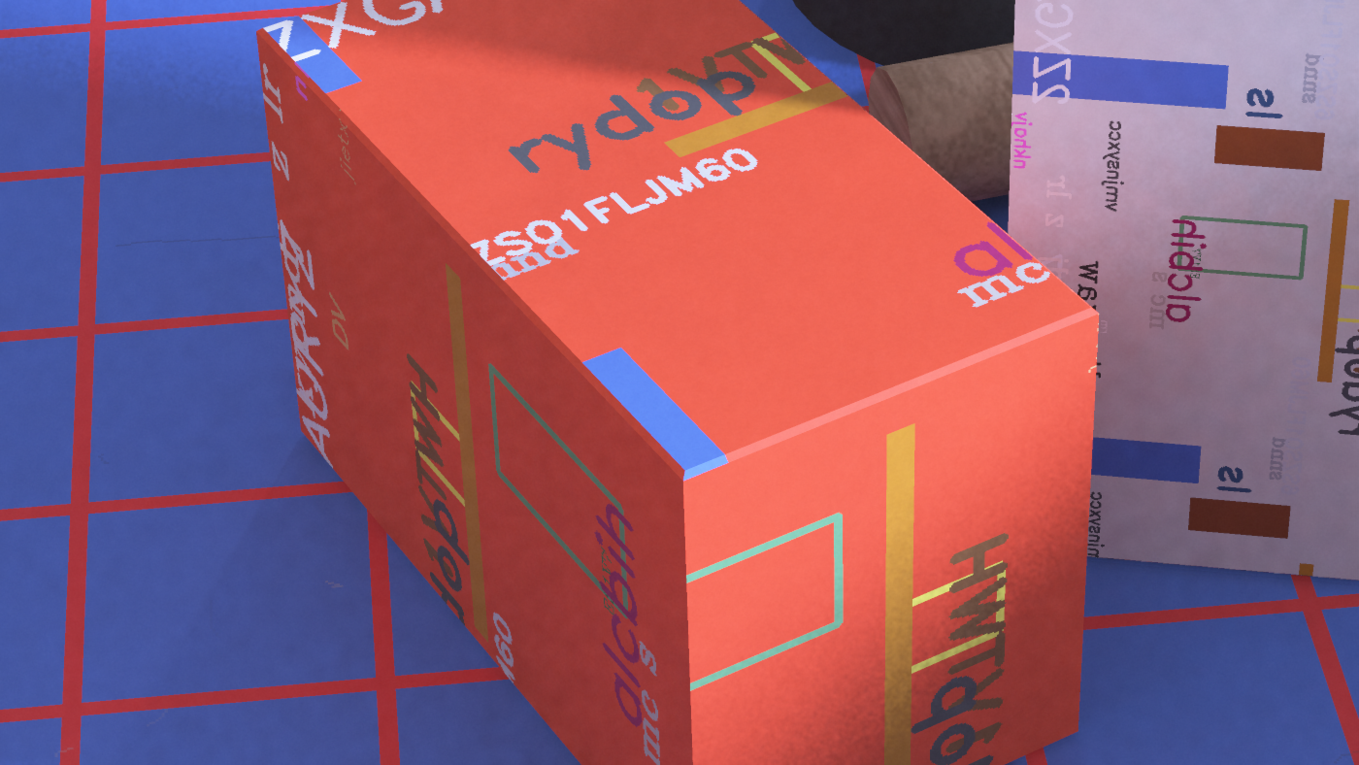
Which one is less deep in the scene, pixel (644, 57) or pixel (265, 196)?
pixel (644, 57)
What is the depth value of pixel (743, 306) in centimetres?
roughly 51.1 centimetres
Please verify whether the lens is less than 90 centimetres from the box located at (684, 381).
yes
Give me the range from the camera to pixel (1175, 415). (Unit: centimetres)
roughly 56.5 centimetres
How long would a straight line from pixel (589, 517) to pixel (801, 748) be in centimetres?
roughly 4.3 centimetres
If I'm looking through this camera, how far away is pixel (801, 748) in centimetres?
roughly 52.5 centimetres
